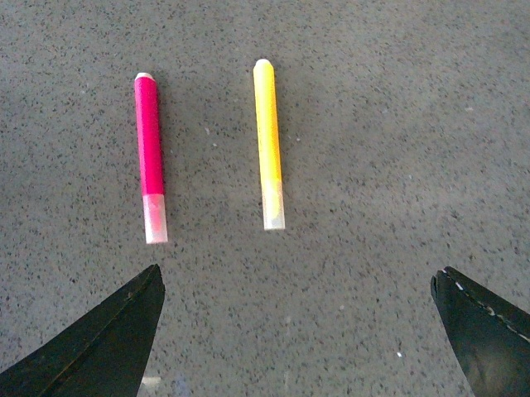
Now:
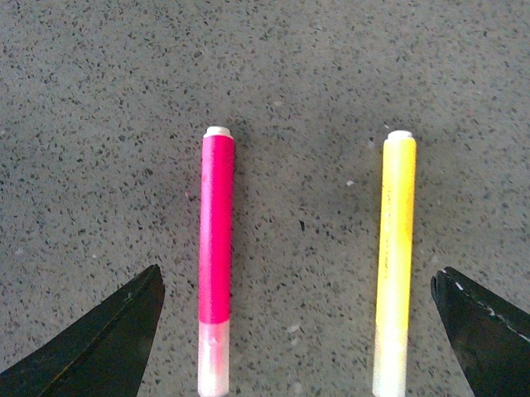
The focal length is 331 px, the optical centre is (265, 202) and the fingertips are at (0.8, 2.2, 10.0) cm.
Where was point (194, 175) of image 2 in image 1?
[132, 109]
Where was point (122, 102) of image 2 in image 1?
[80, 70]
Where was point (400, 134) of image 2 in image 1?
[262, 61]
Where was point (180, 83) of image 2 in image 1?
[117, 52]
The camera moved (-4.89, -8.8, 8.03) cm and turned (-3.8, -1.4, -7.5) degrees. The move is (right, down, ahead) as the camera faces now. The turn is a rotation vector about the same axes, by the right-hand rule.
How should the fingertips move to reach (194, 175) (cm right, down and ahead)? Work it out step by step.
Same point in image 1: (132, 109)
Lens distortion: small
Without the rotation = (132, 109) rotated by (3.8, 1.4, 7.5) degrees = (153, 69)
Disparity in y = 69 - 175 = -106 px
Pixels from centre = 69 - 202 = -133 px
Depth = (focal length × move down - pixels from centre × move ahead) / disparity = (331 × (-8.8) - (-133) × 8.03) / (-106) = (-2912.8 - (-1067.99)) / (-106) = -1844.81 / (-106) = 17.4 cm
Right of the camera = (x - centre x) × depth / focal length = (194 - 265) × 17.4 / 331 = -3.7 cm
Down from the camera = (y - centre y) × depth / focal length = (175 - 202) × 17.4 / 331 = -1.4 cm
Offset = (right, down, depth) - fingertips = (-3.7, -1.4, 17.4) - (0.8, 2.2, 10.0) = (-4.5, -3.6, 7.4) cm
Would the fingertips close on that exact spot? no
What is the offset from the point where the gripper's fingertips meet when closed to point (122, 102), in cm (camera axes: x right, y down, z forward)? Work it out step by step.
Same point in image 1: (80, 70)
Lens distortion: small
Without the rotation = (80, 70) rotated by (3.8, 1.4, 7.5) degrees = (105, 23)
Disparity in y = 23 - 102 = -79 px
Pixels from centre = 23 - 202 = -179 px
Depth = (focal length × move down - pixels from centre × move ahead) / disparity = (331 × (-8.8) - (-179) × 8.03) / (-79) = (-2912.8 - (-1437.37)) / (-79) = -1475.43 / (-79) = 18.7 cm
Right of the camera = (x - centre x) × depth / focal length = (122 - 265) × 18.7 / 331 = -8.1 cm
Down from the camera = (y - centre y) × depth / focal length = (102 - 202) × 18.7 / 331 = -5.6 cm
Offset = (right, down, depth) - fingertips = (-8.1, -5.6, 18.7) - (0.8, 2.2, 10.0) = (-8.9, -7.8, 8.7) cm
Would the fingertips close on that exact spot? no
